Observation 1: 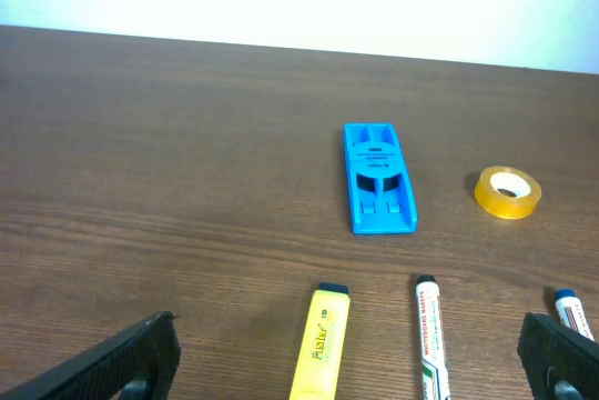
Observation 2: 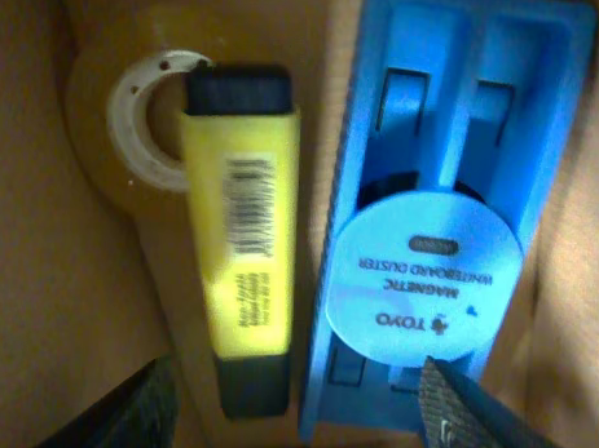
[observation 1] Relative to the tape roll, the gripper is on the left.
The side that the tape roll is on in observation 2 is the left.
